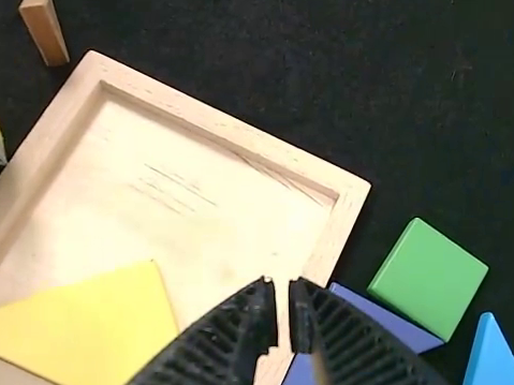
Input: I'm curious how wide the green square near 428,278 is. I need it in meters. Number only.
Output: 0.036
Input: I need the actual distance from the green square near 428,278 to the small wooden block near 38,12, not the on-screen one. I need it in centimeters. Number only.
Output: 16.8
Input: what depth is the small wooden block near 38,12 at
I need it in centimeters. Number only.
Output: 16.6
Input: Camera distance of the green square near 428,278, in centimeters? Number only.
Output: 18.8
